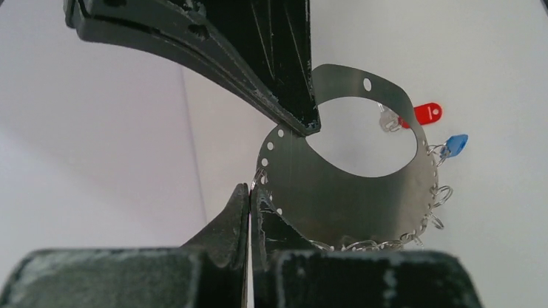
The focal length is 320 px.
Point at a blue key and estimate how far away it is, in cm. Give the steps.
Location: (456, 142)
Endpoints: (442, 157), (465, 134)
Size in the image = √((465 - 442)² + (157 - 134)²) = 33 px
True size ≈ 3.1 cm
Depth = focal length × true size / size in the image = 320 × 3.1 / 33 = 30.1 cm
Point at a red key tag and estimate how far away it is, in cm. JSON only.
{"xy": [428, 112], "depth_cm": 34.6}
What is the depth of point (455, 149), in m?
0.33
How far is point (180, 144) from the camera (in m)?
0.83
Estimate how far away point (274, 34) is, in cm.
15.1
